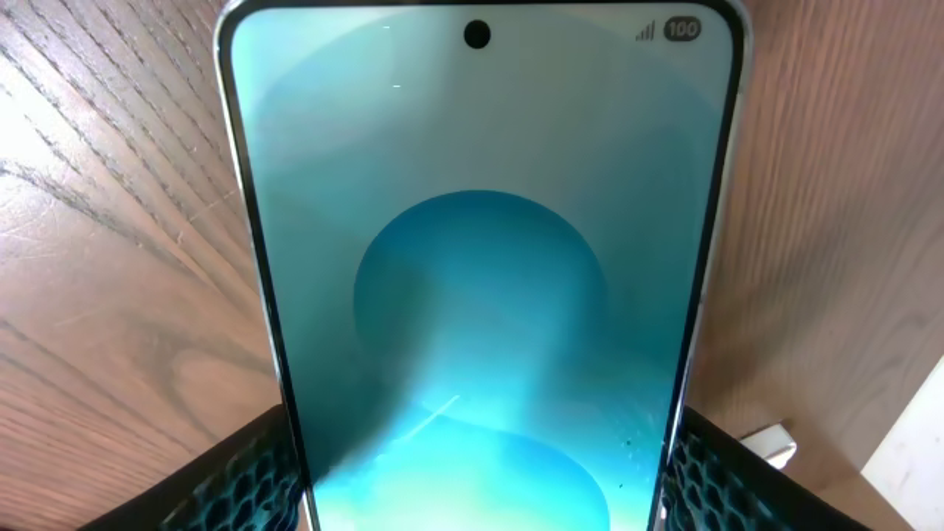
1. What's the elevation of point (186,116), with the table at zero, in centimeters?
Relative to the table, the height of point (186,116) is 0.0 centimetres.
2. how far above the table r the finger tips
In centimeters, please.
The fingertips are 12.3 centimetres off the table.
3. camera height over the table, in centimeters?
The lens's height over the table is 16.9 centimetres.
